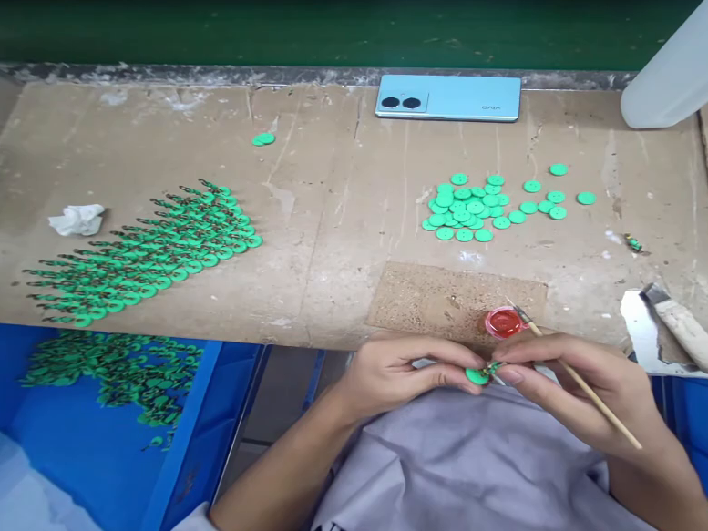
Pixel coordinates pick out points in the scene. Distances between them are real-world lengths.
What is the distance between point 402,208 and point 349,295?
13.2 cm

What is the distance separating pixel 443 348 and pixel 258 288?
8.34 inches

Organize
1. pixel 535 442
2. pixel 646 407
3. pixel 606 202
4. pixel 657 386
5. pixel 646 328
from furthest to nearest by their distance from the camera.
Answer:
pixel 657 386
pixel 535 442
pixel 606 202
pixel 646 328
pixel 646 407

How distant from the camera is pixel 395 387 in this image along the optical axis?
205 millimetres

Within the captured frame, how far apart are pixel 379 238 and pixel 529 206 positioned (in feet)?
0.53

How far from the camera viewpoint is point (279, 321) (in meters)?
0.31

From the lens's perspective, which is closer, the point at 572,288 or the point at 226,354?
the point at 572,288

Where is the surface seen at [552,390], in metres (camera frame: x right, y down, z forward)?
(0.119, 0.100, 0.154)

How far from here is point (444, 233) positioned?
0.28 m

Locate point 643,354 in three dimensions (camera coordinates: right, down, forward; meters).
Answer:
(0.264, 0.108, 0.218)

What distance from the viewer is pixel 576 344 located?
0.15 m

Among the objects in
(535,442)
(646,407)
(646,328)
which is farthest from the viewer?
(535,442)

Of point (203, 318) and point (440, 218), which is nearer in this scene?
point (440, 218)

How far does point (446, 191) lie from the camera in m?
0.29

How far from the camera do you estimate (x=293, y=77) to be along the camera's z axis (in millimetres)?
375

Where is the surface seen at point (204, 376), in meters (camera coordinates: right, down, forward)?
(-0.192, 0.195, 0.435)

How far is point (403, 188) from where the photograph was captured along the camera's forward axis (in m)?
0.31

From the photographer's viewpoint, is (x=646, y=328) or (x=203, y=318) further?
(x=203, y=318)

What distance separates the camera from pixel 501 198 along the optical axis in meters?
0.28

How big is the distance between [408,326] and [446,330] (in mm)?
36

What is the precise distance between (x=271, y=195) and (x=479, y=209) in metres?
0.23

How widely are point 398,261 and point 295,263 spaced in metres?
0.11

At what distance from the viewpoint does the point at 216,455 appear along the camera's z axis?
20.01 inches
